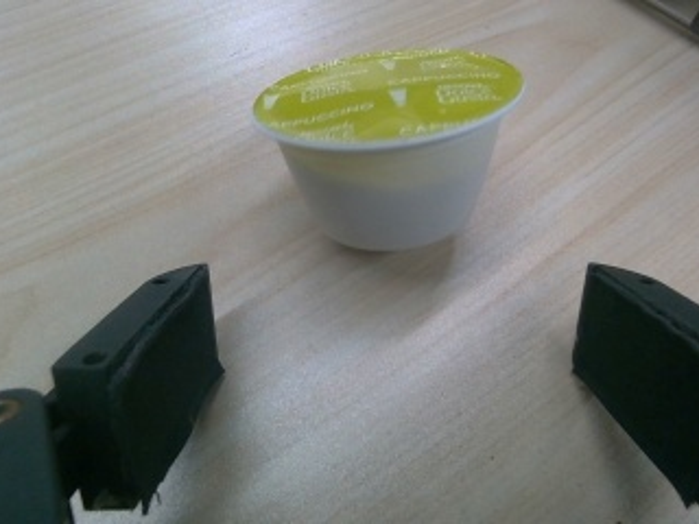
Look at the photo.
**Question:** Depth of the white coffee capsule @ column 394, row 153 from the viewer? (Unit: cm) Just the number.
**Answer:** 8.4

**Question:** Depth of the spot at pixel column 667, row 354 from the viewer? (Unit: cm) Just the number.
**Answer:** 6.9

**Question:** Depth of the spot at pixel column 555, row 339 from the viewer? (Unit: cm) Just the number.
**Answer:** 10.6

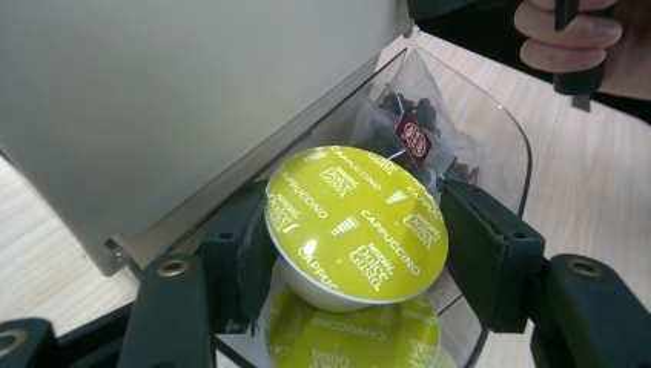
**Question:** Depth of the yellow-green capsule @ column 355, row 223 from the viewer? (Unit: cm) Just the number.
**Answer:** 8.1

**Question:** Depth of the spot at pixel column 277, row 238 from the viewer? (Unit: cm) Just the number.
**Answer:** 7.8

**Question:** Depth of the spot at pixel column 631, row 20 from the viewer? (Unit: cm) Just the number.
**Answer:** 18.2

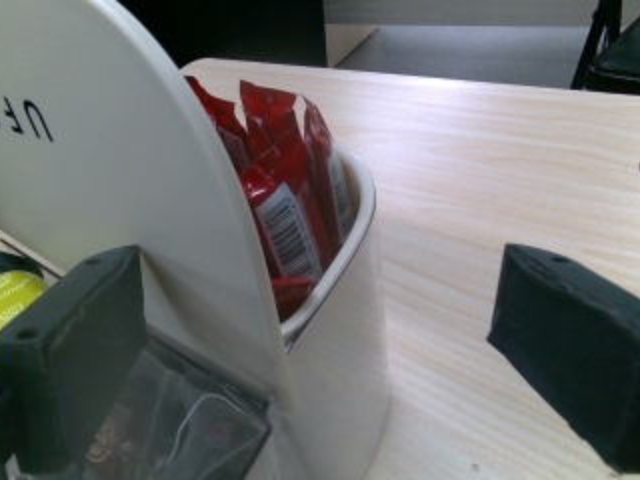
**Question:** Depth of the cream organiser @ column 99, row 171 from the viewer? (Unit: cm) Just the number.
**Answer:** 8.8

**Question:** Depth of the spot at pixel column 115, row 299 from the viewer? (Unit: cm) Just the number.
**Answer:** 7.5

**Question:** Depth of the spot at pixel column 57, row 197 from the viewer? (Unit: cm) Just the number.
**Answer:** 10.2

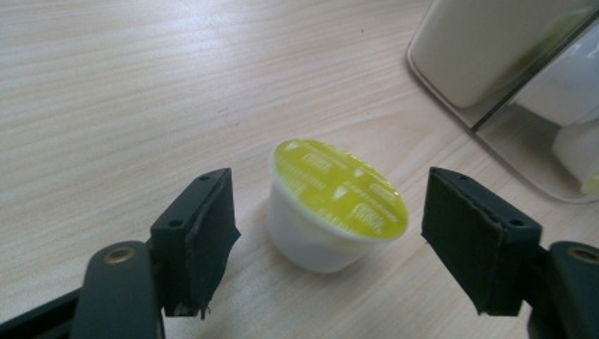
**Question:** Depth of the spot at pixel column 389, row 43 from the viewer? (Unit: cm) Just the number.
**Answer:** 22.3

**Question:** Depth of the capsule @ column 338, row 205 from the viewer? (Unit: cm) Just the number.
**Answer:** 9.5

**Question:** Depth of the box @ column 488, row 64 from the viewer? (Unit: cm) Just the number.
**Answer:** 16.7

